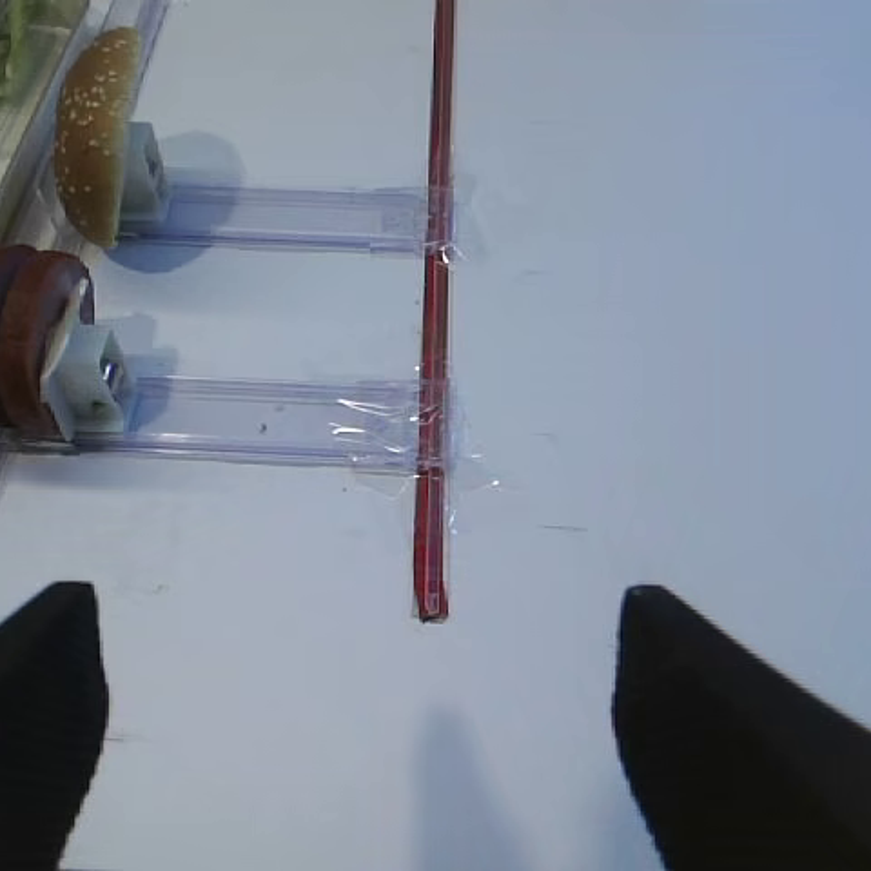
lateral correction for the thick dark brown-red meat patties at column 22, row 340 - Left
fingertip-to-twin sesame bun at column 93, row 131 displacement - 9.7 cm left, then 4.8 cm up, then 24.7 cm forward
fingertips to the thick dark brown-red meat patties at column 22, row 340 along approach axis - 18.4 cm
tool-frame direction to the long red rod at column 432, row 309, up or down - Down
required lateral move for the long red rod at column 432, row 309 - Right
